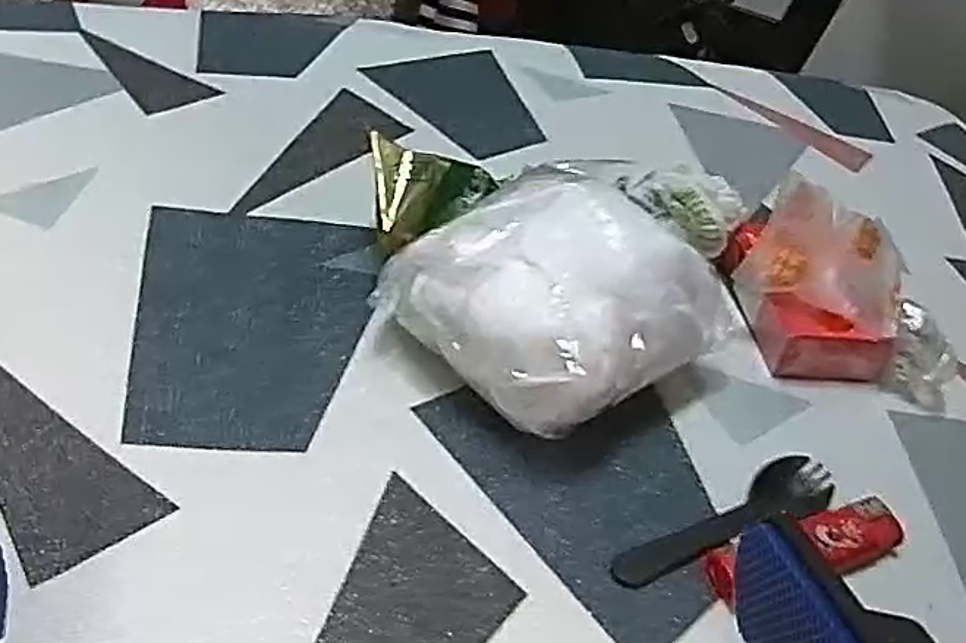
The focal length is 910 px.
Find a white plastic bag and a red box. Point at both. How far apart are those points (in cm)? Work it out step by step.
White plastic bag: at (560, 299), depth ≈ 30.4 cm
Red box: at (805, 344), depth ≈ 35.4 cm
Gap across the image ≈ 12.4 cm
Depth gap = 35.4 - 30.4 = 5.0 cm
Straight-line distance = sqrt(gap across the image^2 + depth gap^2) = sqrt(12.4^2 + 5.0^2) = 13.4 cm
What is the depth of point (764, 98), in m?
0.63
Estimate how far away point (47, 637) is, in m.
0.23
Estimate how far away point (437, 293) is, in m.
0.32
